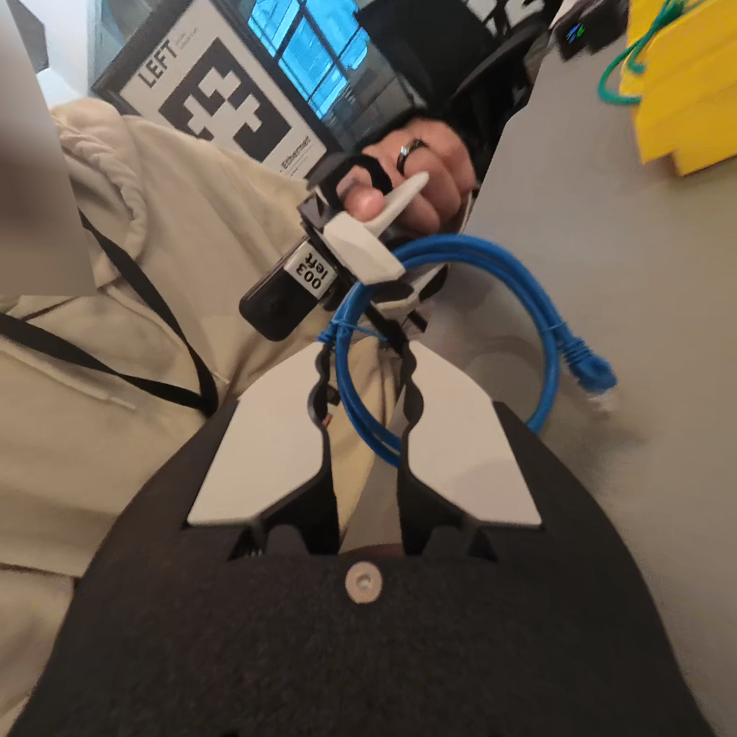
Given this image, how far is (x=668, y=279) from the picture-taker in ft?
0.65

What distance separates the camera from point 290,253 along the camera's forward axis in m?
0.25

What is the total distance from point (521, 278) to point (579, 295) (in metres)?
0.12

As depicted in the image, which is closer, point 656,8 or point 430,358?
point 430,358

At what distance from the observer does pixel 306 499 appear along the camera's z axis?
69 mm

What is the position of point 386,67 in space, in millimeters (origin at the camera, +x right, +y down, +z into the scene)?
(198, -3338, 3427)

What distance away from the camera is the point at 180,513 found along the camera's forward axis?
6.3cm

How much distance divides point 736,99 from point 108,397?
48.2 cm

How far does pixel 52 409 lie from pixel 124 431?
0.158 ft

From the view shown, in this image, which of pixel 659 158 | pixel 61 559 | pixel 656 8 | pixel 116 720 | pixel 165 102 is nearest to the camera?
pixel 116 720

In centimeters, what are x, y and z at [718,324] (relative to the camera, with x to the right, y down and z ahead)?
(18.8, -2.3, 16.6)

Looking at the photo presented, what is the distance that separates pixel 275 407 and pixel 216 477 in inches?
0.99

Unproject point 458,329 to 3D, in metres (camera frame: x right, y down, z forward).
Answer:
(0.090, -0.039, 0.307)

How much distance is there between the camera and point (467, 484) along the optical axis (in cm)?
6.9

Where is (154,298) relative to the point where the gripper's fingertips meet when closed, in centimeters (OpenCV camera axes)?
(-19.6, -5.5, 14.2)

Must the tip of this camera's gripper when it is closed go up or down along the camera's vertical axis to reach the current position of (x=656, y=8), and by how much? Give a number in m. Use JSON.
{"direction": "up", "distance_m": 0.326}

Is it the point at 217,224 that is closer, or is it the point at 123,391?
the point at 123,391

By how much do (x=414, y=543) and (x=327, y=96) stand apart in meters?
5.23

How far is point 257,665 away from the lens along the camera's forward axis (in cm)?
4.1

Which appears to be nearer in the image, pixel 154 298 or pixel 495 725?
pixel 495 725

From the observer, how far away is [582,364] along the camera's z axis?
0.477 ft

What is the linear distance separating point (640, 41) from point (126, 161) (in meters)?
0.48

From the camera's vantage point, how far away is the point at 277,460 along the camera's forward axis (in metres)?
0.07

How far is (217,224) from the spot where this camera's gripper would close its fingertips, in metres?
0.31

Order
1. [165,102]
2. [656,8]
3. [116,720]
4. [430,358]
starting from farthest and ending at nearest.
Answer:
[165,102], [656,8], [430,358], [116,720]

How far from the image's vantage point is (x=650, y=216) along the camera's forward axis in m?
0.23

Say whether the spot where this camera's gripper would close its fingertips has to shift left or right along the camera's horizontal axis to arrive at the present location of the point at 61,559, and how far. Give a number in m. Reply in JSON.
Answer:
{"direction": "left", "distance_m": 0.227}
